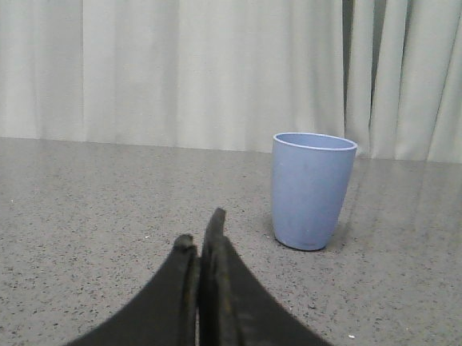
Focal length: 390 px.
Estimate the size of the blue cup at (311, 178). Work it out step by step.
Real span ≈ 12.0 cm
Edge pixels: (307, 250), (315, 134)
Apparent span = √((315 − 307)² + (250 − 134)²) = 116 px
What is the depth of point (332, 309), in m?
0.29
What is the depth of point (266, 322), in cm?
7.3
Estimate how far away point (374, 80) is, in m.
0.77
